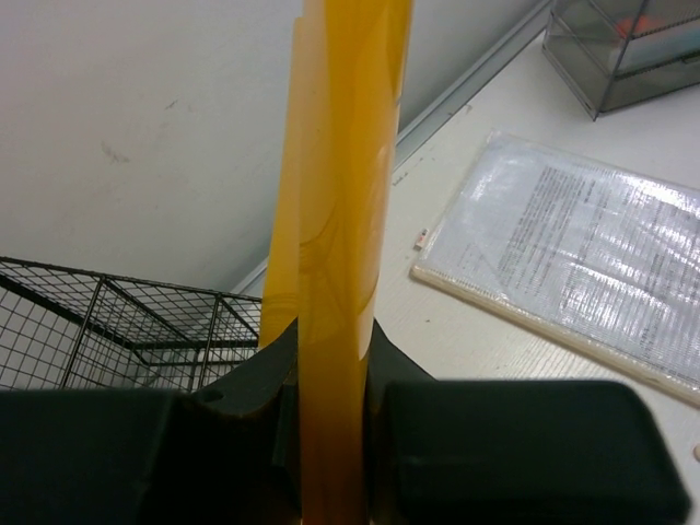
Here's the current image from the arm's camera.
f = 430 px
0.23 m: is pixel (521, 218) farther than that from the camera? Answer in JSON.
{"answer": true}
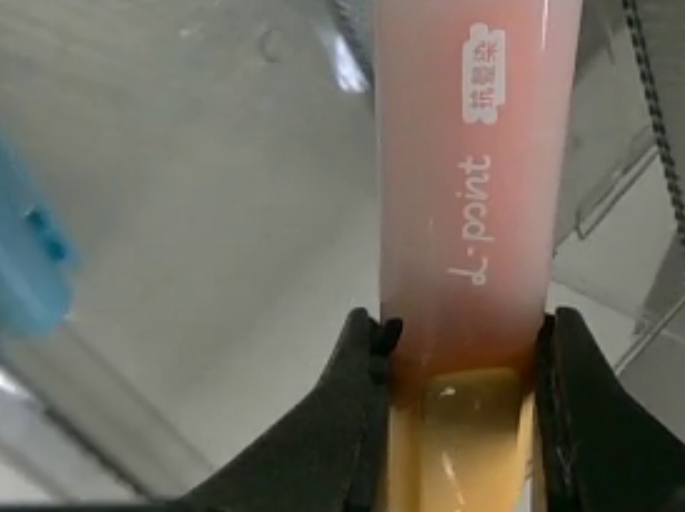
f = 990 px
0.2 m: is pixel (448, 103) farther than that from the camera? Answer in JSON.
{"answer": false}
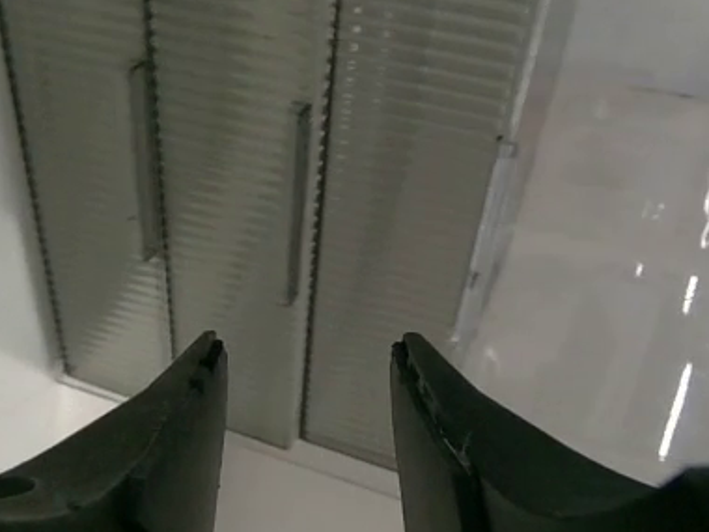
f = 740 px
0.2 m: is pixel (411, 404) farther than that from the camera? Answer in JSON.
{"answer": false}
